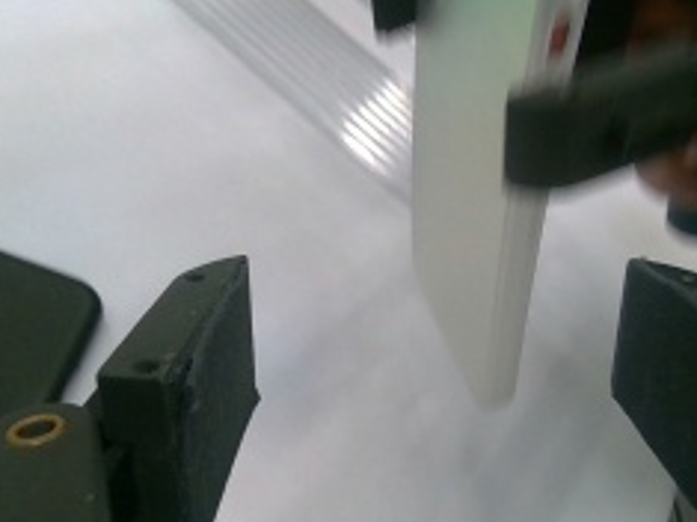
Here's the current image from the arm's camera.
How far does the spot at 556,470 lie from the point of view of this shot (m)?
around 0.276 m
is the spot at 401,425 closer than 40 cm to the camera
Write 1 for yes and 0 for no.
1
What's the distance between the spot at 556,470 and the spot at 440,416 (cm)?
around 6.0 cm
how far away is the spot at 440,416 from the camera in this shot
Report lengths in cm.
around 26.6 cm
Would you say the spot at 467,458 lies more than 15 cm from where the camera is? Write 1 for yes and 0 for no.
1
